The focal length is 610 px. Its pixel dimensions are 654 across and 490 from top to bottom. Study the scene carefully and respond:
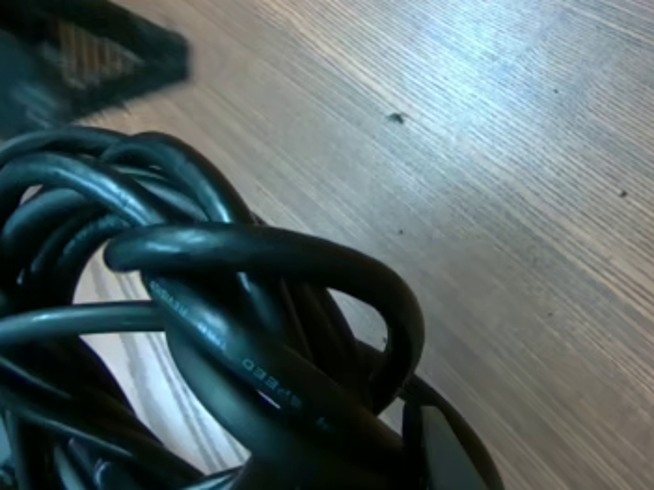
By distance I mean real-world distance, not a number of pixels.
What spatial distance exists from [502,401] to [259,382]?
0.236 metres

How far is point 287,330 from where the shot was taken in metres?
0.086

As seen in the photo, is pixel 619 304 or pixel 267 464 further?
pixel 619 304

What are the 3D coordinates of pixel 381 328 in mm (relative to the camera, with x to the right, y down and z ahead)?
(29, 44, 320)

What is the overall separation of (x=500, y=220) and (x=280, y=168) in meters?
0.152

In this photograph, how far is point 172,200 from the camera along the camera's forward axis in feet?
0.320

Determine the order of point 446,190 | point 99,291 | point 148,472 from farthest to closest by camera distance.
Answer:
point 99,291 > point 446,190 > point 148,472

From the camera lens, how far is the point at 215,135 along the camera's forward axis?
432 mm

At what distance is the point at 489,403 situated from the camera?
0.293m

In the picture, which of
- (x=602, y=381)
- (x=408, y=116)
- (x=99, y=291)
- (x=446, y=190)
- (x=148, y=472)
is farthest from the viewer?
(x=99, y=291)

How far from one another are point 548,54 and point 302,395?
28.1 cm

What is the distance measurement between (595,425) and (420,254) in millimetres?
120

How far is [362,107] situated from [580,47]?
0.424 feet

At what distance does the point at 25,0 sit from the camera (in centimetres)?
21.3

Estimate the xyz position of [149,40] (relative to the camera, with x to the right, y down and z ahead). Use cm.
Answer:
(-6.2, -7.2, 21.2)

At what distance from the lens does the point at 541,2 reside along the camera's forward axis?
312 millimetres

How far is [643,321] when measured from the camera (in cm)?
26.1

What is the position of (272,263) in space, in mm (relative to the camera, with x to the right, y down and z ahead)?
(-7, 2, 82)

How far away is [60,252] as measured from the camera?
11.9 centimetres

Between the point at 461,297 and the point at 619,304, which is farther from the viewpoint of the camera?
the point at 461,297

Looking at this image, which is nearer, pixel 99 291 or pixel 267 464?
pixel 267 464

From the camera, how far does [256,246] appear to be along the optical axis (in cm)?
8.2

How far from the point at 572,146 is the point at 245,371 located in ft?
0.842
